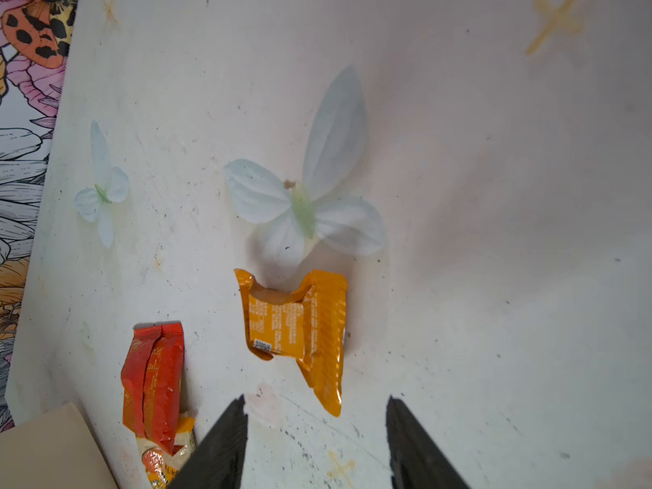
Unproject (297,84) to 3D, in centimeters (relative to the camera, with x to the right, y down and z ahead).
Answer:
(-1.6, -8.1, 15.4)

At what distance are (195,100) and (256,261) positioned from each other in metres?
0.11

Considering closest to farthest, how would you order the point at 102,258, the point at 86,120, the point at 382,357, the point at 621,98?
the point at 621,98 → the point at 382,357 → the point at 86,120 → the point at 102,258

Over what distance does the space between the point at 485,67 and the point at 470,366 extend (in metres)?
0.12

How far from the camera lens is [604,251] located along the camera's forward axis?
4.05 inches

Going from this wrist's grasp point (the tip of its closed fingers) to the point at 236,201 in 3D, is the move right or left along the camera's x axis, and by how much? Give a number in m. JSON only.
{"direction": "left", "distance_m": 0.057}

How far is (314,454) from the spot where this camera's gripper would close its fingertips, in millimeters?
115

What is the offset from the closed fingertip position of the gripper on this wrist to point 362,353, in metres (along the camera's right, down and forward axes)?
(0.025, 0.003, 0.062)

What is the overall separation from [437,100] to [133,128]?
241 millimetres

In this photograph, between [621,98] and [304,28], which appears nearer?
[621,98]

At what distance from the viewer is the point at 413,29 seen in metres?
0.12

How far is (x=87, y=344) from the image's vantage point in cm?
33.7

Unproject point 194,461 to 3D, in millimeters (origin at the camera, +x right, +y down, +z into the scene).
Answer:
(-32, 50, 63)

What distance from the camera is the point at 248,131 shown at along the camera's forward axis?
0.571ft

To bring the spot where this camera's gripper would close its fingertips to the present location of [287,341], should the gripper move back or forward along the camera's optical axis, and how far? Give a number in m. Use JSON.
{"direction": "forward", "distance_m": 0.064}

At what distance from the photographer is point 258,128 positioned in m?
0.17

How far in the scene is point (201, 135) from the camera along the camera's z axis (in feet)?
0.64

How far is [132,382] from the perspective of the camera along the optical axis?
227 mm

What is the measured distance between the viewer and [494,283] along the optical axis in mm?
120

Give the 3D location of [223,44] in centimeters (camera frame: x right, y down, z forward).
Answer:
(-6.5, -11.6, 17.6)

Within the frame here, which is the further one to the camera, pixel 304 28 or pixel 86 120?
pixel 86 120

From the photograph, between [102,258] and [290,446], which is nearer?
[290,446]

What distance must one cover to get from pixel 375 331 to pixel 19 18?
0.42m

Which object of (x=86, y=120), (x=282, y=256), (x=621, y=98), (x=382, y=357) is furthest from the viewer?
(x=86, y=120)

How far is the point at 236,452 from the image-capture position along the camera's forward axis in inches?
3.00

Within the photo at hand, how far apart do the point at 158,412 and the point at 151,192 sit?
0.561 ft

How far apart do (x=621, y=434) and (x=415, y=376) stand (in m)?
0.07
